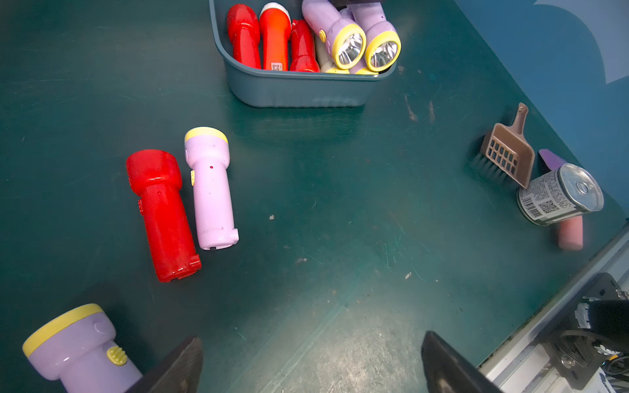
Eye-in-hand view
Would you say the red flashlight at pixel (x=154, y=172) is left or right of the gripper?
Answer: Left.
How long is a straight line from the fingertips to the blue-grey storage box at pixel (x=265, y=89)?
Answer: 260 mm.
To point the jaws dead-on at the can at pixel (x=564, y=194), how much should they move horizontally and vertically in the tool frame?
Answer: 351 mm to the right, 38 mm down.
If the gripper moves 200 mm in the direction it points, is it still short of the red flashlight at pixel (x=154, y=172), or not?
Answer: Nope.
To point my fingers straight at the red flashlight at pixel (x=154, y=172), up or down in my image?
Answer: Up.
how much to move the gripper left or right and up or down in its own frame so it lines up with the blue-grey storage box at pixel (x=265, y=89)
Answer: 57 mm to the left, 84 mm up.
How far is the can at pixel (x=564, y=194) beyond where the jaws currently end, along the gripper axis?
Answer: 215 mm.
